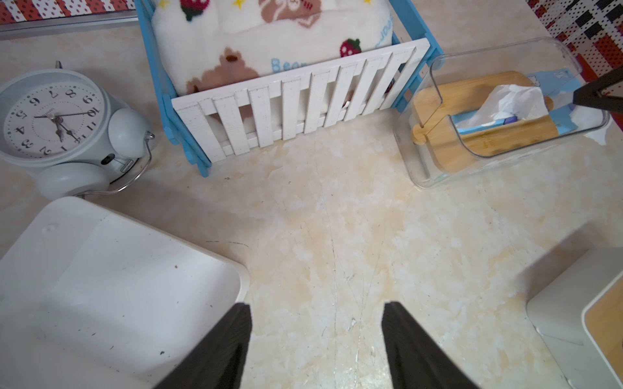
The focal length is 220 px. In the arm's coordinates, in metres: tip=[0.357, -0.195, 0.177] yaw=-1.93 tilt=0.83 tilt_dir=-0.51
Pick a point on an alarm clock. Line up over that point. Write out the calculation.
Alarm clock: pixel (74, 135)
Where the gripper would land: (291, 292)
Gap right in the picture ≈ -0.224 m
Gap up in the picture ≈ 0.140 m
Picture right, in the arm's axes = (cos(yaw), sin(yaw)) = (cos(-1.93), sin(-1.93)) = (-0.352, -0.936)
Picture up, in the arm's axes = (-sin(yaw), cos(yaw)) = (0.936, -0.352)
Move = gap right × picture right + gap up × picture up = -0.224 × (-0.352, -0.936) + 0.140 × (0.936, -0.352) = (0.210, 0.160) m
Goal = tip + move = (0.357, -0.195) + (0.210, 0.160) = (0.567, -0.035) m
Distance to move = √(0.210² + 0.160²) = 0.264 m
Lined up to begin with (within 0.02 m)? 0.264 ≥ 0.02, so no
